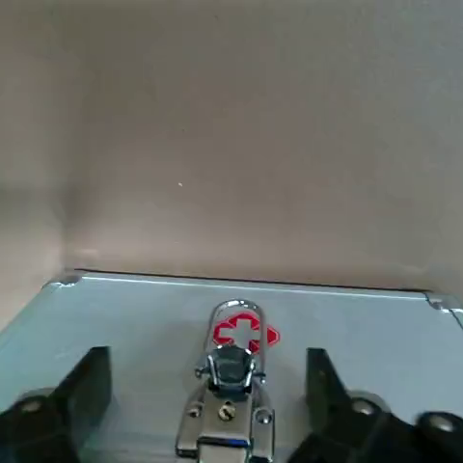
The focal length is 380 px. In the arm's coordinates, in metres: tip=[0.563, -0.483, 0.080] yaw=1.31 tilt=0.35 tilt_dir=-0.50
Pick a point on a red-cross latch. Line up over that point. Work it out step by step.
Red-cross latch: at (233, 360)
Where the gripper would land: (210, 358)
Gap right in the picture: about 0.011 m
Gap up in the picture: about 0.013 m
Picture right, in the arm's axes = (cos(yaw), sin(yaw)) = (cos(1.31), sin(1.31)) = (0.258, 0.966)
Picture up, in the arm's axes = (-sin(yaw), cos(yaw)) = (-0.966, 0.258)
Move = gap right * picture right + gap up * picture up = 0.011 * (0.258, 0.966) + 0.013 * (-0.966, 0.258) = (-0.010, 0.014) m
New position = tip + move = (0.563, -0.483) + (-0.010, 0.014) = (0.553, -0.469) m
Distance to move = sqrt((-0.010)^2 + 0.014^2) = 0.017 m
Lined up before moving (within 0.02 m)? 0.017 < 0.02, so yes
